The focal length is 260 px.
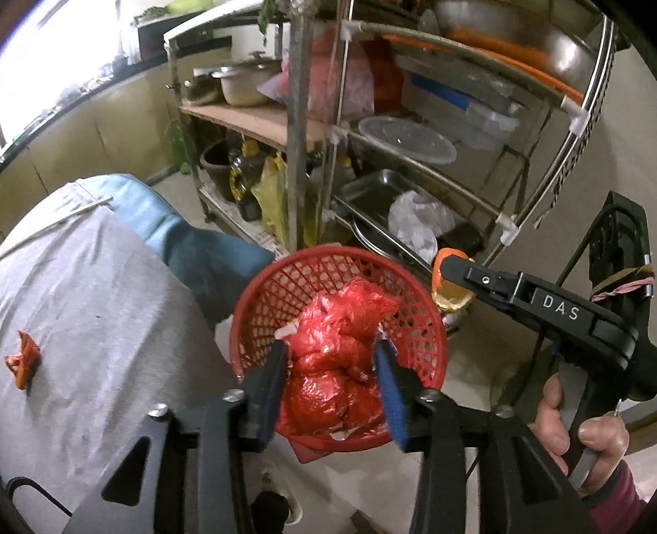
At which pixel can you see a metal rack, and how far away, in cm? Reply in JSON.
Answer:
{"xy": [414, 161], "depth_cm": 33.1}

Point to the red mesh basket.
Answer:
(330, 250)

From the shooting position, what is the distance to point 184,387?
6.65 inches

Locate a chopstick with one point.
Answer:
[54,224]

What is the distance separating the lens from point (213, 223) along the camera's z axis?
1.117m

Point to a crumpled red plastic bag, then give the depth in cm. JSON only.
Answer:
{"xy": [334, 341], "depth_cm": 11.0}

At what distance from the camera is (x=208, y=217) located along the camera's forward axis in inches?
43.60

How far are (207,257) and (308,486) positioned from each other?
684mm

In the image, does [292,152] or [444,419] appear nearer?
[444,419]

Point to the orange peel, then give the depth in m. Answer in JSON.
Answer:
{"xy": [452, 298], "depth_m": 0.176}

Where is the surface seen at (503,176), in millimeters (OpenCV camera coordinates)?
(474, -252, 552)

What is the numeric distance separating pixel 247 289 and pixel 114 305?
6.17 inches

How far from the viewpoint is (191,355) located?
0.621ft

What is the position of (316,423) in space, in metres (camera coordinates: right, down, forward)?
(-0.005, 0.064, 0.092)

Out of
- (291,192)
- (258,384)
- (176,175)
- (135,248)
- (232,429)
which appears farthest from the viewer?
(176,175)

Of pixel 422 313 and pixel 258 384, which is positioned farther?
pixel 422 313

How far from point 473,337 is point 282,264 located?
858mm

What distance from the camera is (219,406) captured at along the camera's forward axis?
2.64 inches

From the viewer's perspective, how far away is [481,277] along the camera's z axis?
0.479 feet

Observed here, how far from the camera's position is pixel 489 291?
141mm

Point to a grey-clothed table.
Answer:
[100,308]

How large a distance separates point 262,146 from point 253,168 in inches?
2.84

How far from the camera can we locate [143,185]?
0.332 meters
